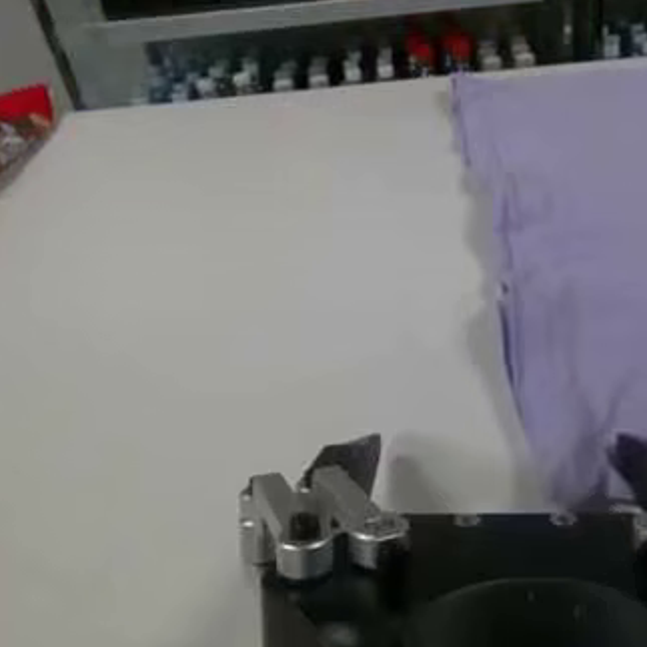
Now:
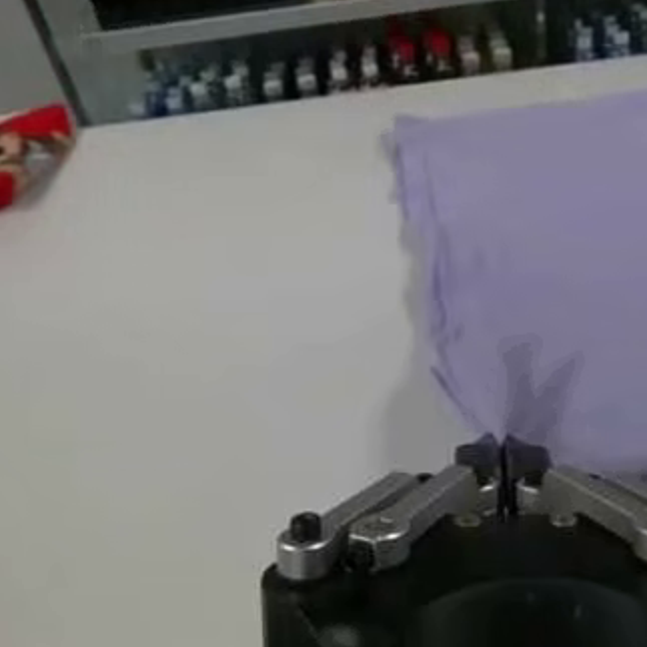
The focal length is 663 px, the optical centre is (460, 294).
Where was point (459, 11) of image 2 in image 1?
[481, 13]
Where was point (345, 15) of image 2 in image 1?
[362, 12]
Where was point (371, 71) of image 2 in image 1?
[387, 72]
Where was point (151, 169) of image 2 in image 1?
[137, 159]
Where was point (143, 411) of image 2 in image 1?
[93, 459]
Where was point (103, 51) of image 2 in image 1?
[107, 42]
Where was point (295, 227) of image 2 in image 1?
[299, 230]
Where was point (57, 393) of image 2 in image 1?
out of view
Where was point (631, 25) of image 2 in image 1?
out of view
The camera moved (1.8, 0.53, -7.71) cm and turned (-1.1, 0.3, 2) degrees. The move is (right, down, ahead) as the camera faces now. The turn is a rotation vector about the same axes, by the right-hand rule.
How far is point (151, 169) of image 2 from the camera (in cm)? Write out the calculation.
Match in image 1: (137, 159)
Lens distortion: small
Without the rotation = (137, 159) rotated by (1.1, -0.3, -2) degrees = (127, 157)
Shift in x = 127 - 151 = -24 px
Pixels from centre = 127 - 460 = -333 px
Depth = (focal length * move right - pixels from centre * move ahead) / shift = (663 * 1.8 - (-333) * (-7.71)) / (-24) = (1193.4 - 2567.43) / (-24) = -1374.03 / (-24) = 57.3 cm
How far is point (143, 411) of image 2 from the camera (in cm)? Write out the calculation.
Match in image 1: (93, 459)
Lens distortion: small
Without the rotation = (93, 459) rotated by (1.1, -0.3, -2) degrees = (96, 459)
Shift in y = 459 - 411 = 48 px
Pixels from centre = 459 - 294 = 165 px
Depth = (focal length * move down - pixels from centre * move ahead) / shift = (663 * 0.53 - 165 * (-7.71)) / 48 = (351.39 - (-1272.15)) / 48 = 1623.54 / 48 = 33.8 cm
